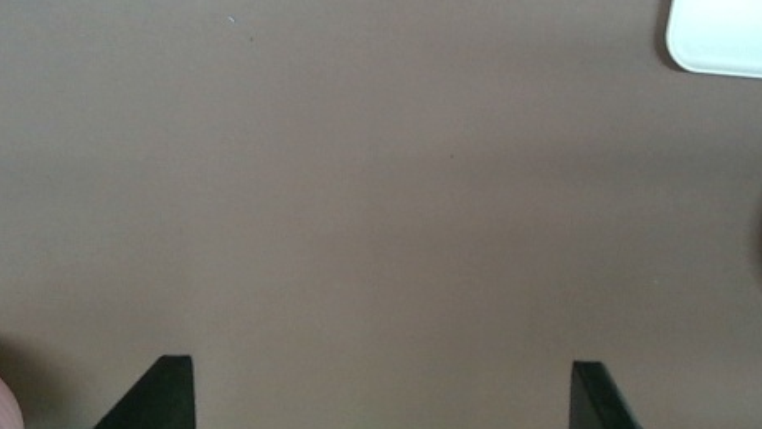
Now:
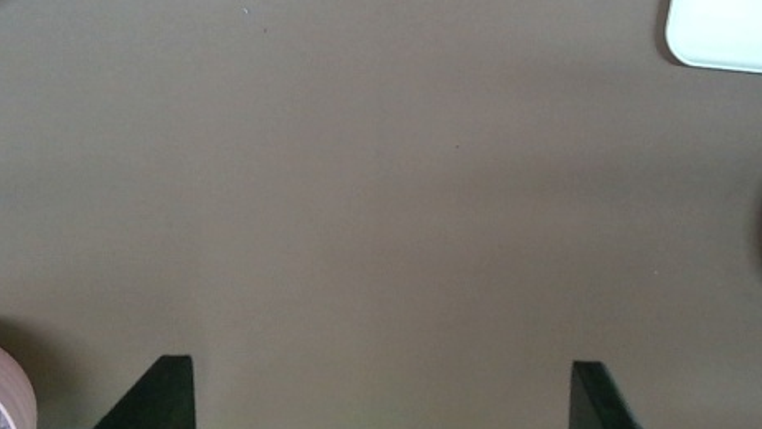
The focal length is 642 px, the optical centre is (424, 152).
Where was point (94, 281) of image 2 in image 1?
[81, 296]
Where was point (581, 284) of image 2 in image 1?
[579, 294]
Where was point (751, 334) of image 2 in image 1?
[753, 342]
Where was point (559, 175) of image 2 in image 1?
[557, 184]
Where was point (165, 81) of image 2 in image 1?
[149, 92]
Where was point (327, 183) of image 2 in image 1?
[318, 195]
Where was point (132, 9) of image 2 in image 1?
[113, 18]
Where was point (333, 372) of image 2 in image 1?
[327, 385]
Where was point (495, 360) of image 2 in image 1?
[492, 372]
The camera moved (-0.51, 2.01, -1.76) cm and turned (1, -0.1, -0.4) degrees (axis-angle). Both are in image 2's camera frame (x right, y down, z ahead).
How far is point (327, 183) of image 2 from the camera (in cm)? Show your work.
Match in image 1: (318, 195)
Lens distortion: small
With the camera's turn undone = (318, 195) rotated by (-1, 0.1, 0.4) degrees = (319, 206)
Shift in y = 206 - 183 = 23 px
Pixels from centre = 206 - 152 = 54 px
Depth = (focal length * move down - pixels from centre * move ahead) / shift = (642 * 2.01 - 54 * (-1.76)) / 23 = (1290.42 - (-95.04)) / 23 = 1385.46 / 23 = 60.2 cm
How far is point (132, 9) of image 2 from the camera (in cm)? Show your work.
Match in image 1: (113, 18)
Lens distortion: small
With the camera's turn undone = (113, 18) rotated by (-1, 0.1, 0.4) degrees = (116, 28)
Shift in y = 28 - 9 = 19 px
Pixels from centre = 28 - 152 = -124 px
Depth = (focal length * move down - pixels from centre * move ahead) / shift = (642 * 2.01 - (-124) * (-1.76)) / 19 = (1290.42 - 218.24) / 19 = 1072.18 / 19 = 56.4 cm
